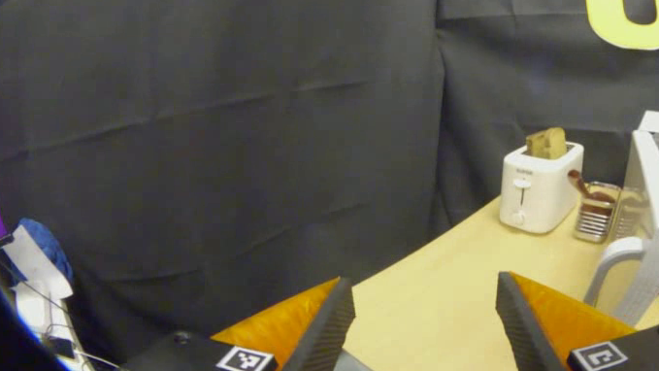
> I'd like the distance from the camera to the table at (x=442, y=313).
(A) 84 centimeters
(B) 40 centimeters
(B) 40 centimeters
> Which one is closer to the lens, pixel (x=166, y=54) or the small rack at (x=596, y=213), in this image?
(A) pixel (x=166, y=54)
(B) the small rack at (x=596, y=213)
(B) the small rack at (x=596, y=213)
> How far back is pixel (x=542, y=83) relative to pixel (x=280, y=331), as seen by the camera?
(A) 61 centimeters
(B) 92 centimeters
(A) 61 centimeters
